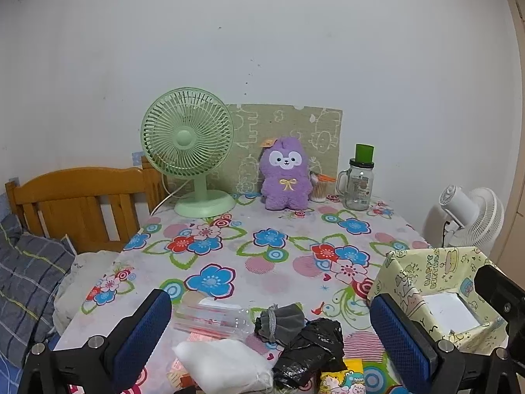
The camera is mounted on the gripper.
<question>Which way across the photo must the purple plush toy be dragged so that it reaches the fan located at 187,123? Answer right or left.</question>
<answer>left</answer>
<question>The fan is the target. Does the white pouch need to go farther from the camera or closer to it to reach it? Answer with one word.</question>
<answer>farther</answer>
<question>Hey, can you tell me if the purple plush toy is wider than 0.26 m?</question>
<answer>no</answer>
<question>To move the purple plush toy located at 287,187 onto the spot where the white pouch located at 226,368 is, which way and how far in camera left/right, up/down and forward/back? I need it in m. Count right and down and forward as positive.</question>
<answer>[-0.087, +0.229, -0.443]</answer>
